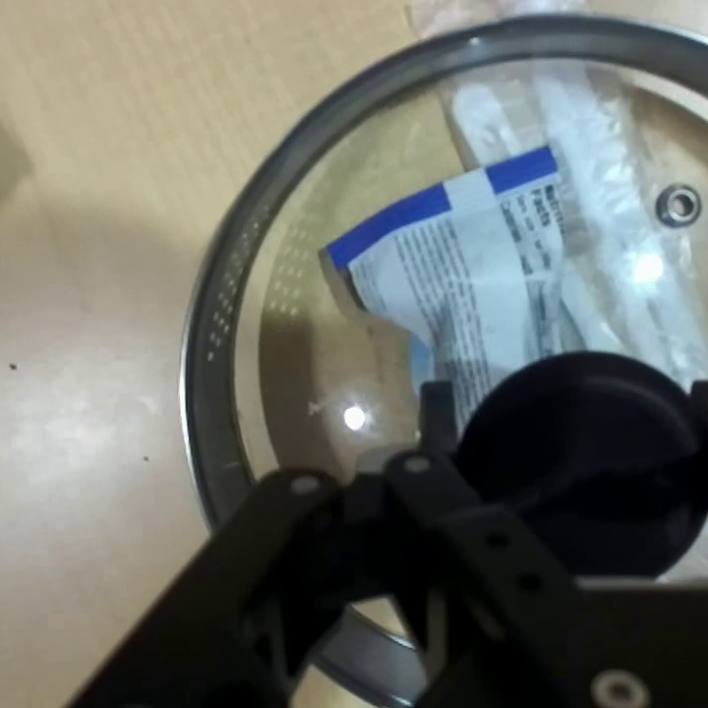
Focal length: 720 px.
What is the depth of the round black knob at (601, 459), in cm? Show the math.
True size ≈ 5.0 cm
Edges: (505, 378), (695, 539)
Size in the image = √((695 − 505)² + (539 − 378)²) = 249 px
Distance from the camera = focal length × true size / size in the image = 720 × 5.0 / 249 = 14.5 cm
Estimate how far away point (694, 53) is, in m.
0.20
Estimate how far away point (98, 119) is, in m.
0.23
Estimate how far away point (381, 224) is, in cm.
22.2
